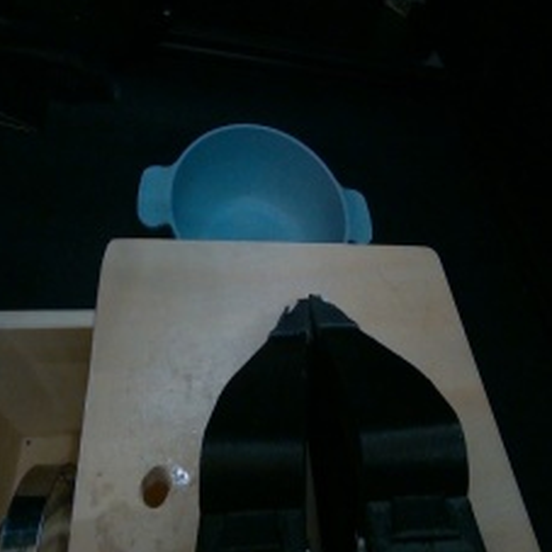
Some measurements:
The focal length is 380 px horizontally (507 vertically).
### Does pixel (x=378, y=492) or pixel (x=134, y=472) sit farther from the camera?
A: pixel (x=378, y=492)
B: pixel (x=134, y=472)
B: pixel (x=134, y=472)

### Does pixel (x=147, y=472) or pixel (x=392, y=502) sit farther from the camera?
A: pixel (x=147, y=472)
B: pixel (x=392, y=502)
A: pixel (x=147, y=472)

### Can you tell how far pixel (x=280, y=511) is from the camera?
A: 23.5 inches
B: 2.8 inches
C: 11.6 inches
D: 5.7 inches
B: 2.8 inches

### 2 inches: is pixel (x=220, y=528) farther than that from the camera?
A: No
B: Yes
B: Yes

### Depth of pixel (x=263, y=524) from the viewer?
A: 4.0 inches
B: 2.8 inches
B: 2.8 inches

### Please determine how far apart pixel (x=378, y=492) and pixel (x=147, y=472) are.
A: 6.7 inches
B: 1.5 inches
C: 3.2 inches
D: 13.8 inches
C: 3.2 inches

